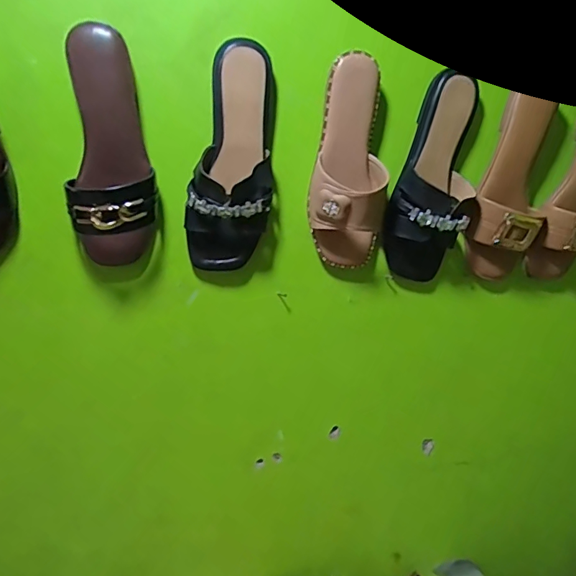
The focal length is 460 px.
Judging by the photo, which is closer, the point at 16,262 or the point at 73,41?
the point at 73,41

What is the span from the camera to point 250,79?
0.502 metres

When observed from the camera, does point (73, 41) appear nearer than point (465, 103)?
Yes

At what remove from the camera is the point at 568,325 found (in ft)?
2.232

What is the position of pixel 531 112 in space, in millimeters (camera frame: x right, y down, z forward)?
(299, -216, 561)

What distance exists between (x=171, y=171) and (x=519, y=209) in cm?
43.9

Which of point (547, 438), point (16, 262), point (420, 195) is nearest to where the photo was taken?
point (16, 262)

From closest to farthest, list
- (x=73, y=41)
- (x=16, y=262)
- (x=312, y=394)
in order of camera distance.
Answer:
(x=73, y=41) → (x=16, y=262) → (x=312, y=394)

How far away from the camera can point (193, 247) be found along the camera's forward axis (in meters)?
0.538

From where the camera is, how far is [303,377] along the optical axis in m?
0.645

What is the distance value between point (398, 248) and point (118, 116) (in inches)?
14.69

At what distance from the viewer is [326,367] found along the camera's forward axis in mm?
649

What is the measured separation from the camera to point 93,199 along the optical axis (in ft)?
1.566

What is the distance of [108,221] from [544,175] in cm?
56.4

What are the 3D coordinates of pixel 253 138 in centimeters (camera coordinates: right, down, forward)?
(-3.9, -16.8, 51.2)

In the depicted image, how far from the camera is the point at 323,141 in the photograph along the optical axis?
541mm

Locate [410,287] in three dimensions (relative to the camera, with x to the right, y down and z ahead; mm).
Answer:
(168, 0, 628)

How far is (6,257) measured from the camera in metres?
0.526

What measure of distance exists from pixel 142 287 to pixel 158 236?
0.070 metres

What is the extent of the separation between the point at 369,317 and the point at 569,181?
0.322m

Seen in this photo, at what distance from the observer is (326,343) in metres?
0.634

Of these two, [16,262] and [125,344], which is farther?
[125,344]

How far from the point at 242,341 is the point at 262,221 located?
16.4 cm
